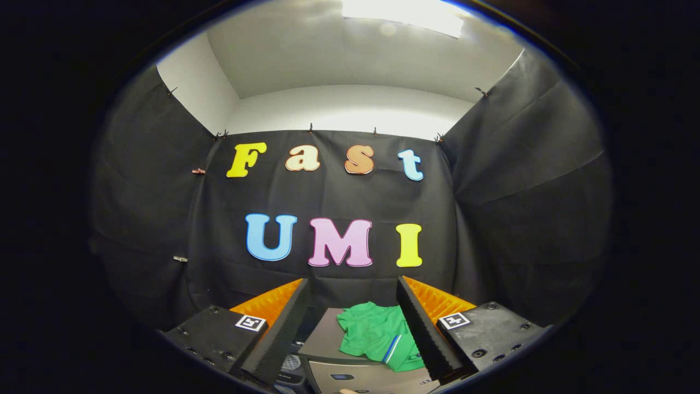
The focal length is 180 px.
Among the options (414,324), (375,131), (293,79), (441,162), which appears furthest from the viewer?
(293,79)

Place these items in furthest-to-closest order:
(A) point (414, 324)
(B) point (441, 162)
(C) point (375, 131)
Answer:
1. (C) point (375, 131)
2. (B) point (441, 162)
3. (A) point (414, 324)

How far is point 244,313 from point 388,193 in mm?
1090

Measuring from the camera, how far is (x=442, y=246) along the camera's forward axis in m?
0.986

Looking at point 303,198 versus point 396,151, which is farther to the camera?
point 396,151

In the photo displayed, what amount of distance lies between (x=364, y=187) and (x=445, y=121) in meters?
1.377

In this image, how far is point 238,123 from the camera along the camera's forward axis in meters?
1.480

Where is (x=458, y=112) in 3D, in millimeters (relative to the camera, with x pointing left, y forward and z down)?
(-1321, 1690, -1335)

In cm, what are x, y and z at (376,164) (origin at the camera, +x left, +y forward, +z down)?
(-15.3, 119.1, -31.0)

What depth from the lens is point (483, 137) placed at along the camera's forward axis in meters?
0.754

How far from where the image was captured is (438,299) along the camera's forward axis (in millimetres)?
94

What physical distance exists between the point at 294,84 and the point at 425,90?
5.666 ft

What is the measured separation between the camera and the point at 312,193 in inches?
41.97

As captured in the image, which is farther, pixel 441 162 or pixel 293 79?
pixel 293 79

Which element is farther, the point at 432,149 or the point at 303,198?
the point at 432,149

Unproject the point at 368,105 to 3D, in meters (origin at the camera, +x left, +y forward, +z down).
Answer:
(-0.152, 1.580, -1.172)

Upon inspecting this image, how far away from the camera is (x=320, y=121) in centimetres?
144.4

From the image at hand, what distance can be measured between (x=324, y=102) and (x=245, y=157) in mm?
1093

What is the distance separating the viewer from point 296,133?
1.255m

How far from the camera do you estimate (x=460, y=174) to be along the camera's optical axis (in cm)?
103.8

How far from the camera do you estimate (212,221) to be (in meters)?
0.916

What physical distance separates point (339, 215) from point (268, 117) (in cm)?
144.8

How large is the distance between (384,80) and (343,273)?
2387 mm
